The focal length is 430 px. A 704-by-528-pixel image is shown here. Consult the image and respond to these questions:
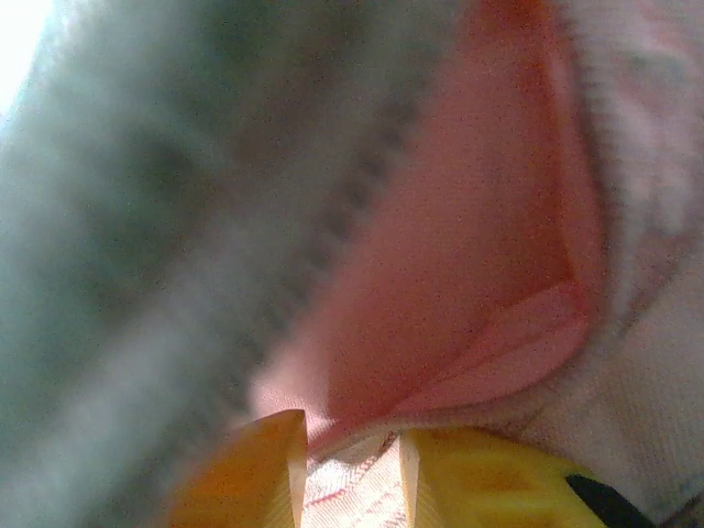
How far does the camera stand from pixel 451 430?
8.0cm

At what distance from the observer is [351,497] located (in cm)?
10.3

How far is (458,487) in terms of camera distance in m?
0.062

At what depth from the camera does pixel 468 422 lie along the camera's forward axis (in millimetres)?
81

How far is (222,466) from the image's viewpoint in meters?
0.071

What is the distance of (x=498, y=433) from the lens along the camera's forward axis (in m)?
0.078

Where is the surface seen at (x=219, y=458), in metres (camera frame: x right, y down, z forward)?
(-0.022, 0.032, 0.072)

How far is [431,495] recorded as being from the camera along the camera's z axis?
65 millimetres

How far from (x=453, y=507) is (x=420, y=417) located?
0.028 meters

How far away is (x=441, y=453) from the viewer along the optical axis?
0.071 meters

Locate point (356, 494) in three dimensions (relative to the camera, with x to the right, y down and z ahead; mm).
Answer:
(1, 54, 104)

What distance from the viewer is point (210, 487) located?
0.205 feet

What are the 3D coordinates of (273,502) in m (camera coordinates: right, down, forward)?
(-0.011, 0.032, 0.058)
